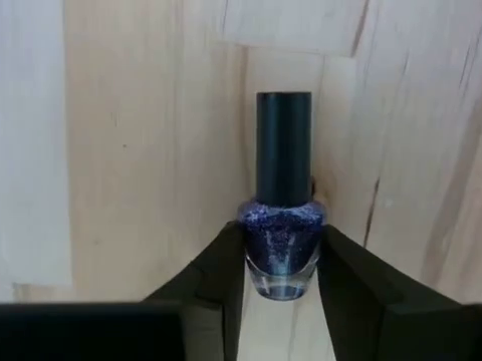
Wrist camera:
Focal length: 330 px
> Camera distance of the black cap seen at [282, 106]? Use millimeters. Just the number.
86
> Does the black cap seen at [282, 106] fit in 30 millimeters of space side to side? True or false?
true
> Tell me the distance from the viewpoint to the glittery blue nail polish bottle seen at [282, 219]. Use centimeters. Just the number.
9.1
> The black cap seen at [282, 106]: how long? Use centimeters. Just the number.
3.1
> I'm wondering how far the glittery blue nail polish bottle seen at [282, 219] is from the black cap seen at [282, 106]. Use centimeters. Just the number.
3.1
